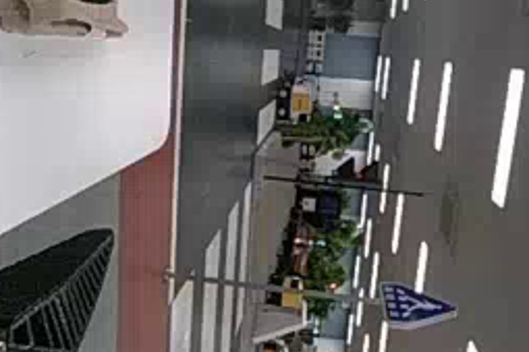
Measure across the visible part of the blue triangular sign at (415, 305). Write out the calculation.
Physical size ≈ 47.2 cm
Endpoints: (384, 305), (453, 305)
Apparent size = 453 - 384 = 69 px
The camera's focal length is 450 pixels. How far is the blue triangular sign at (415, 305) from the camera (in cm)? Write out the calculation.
Distance from the camera = focal length × physical size / apparent size = 450 × 47.2 / 69 = 307.8 cm
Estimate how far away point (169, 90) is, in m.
0.67
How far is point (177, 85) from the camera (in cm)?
316.5
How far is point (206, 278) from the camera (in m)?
3.14
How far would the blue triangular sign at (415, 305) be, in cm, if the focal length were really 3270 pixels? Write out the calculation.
Distance from the camera = focal length × physical size / apparent size = 3270 × 47.2 / 69 = 2236.9 cm
